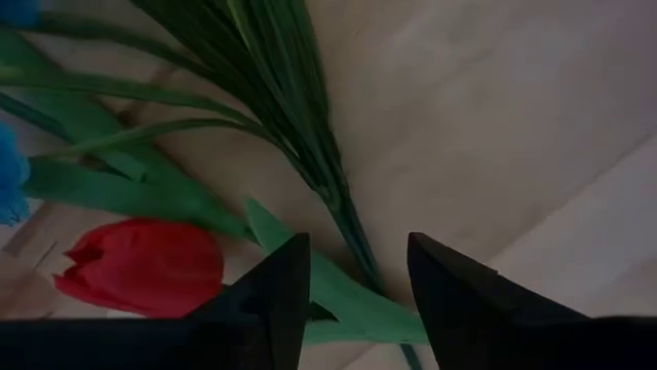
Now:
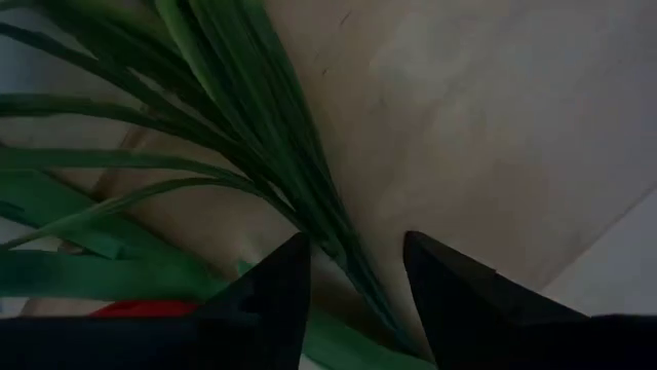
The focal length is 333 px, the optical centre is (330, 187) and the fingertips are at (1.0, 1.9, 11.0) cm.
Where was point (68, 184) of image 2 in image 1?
[100, 104]
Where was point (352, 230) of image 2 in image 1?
[346, 181]
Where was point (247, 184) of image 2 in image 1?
[263, 131]
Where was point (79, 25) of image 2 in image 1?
out of view
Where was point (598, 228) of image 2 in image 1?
[559, 200]
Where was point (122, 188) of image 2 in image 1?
[150, 115]
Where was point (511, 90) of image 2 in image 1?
[505, 79]
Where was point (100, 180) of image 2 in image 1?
[128, 106]
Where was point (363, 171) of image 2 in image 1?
[366, 129]
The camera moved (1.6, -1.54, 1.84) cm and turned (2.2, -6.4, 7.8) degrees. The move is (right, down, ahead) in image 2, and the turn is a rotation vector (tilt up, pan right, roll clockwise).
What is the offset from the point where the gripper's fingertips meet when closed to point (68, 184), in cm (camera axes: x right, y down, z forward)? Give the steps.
Match in image 1: (100, 104)
Lens distortion: small
Corrected for the turn = (100, 104) rotated by (-2.2, 6.4, -7.8) degrees = (145, 150)
Parallax in x = 145 - 68 = 77 px
Pixels from centre = 145 - 330 = -185 px
Depth = (focal length × move right - pixels from centre × move ahead) / parallax = (333 × 1.6 - (-185) × 1.84) / 77 = (532.8 - (-340.4)) / 77 = 873.2 / 77 = 11.3 cm
Right of the camera = (x - centre x) × depth / focal length = (68 - 330) × 11.3 / 333 = -8.9 cm
Down from the camera = (y - centre y) × depth / focal length = (184 - 187) × 11.3 / 333 = -0.1 cm
From the fingertips = (right, down, depth) - fingertips = (-8.9, -0.1, 11.3) - (1.0, 1.9, 11.0) = (-9.9, -2.0, 0.3) cm
Would closing now pinch that exact spot? no
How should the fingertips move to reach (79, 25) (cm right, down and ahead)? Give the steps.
Match in image 1: out of view, so can't triangulate
Depth by eye ≈ 9.8 cm
Right of the camera = (x - centre x) × depth / focal length = (79 - 330) × 9.8 / 333 = -7.4 cm
Down from the camera = (y - centre y) × depth / focal length = (25 - 187) × 9.8 / 333 = -4.8 cm
From the fingertips = (right, down, depth) - fingertips = (-7.4, -4.8, 9.8) - (1.0, 1.9, 11.0) = (-8.4, -6.7, -1.2) cm
Would closing now pinch that exact spot? no
